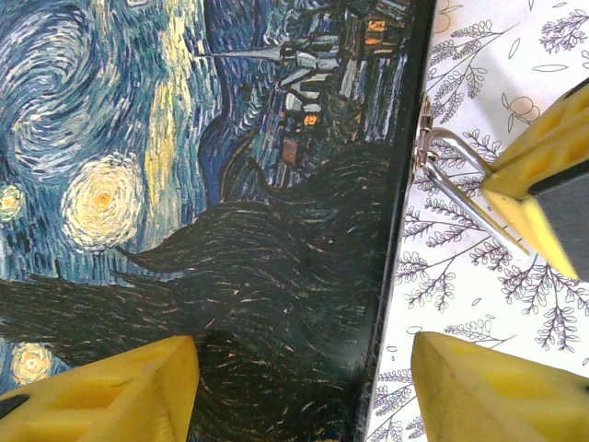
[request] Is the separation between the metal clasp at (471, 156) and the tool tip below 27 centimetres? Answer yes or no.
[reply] yes
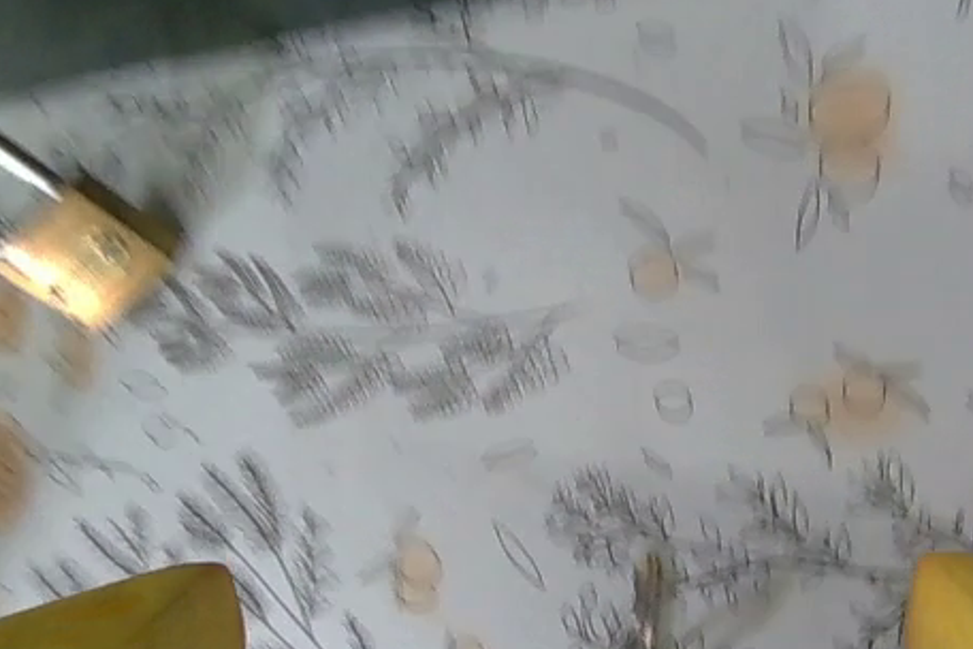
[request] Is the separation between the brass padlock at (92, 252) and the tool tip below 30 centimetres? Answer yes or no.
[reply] yes
